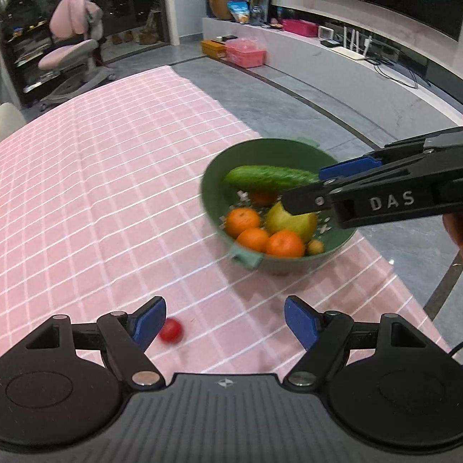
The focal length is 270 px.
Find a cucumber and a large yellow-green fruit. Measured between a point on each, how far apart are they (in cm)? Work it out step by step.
Cucumber: pixel (244, 177), depth ≈ 31.6 cm
Large yellow-green fruit: pixel (277, 219), depth ≈ 29.6 cm
Offset across the image ≈ 6.4 cm
Depth offset = 31.6 - 29.6 = 2.0 cm
Straight-line distance = √(offset across the image² + depth offset²) = √(6.4² + 2.0²) = 6.7 cm
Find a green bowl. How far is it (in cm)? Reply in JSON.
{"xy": [262, 151], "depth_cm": 35.0}
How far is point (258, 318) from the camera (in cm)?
28.4
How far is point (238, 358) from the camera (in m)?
0.26
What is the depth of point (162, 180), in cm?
41.3
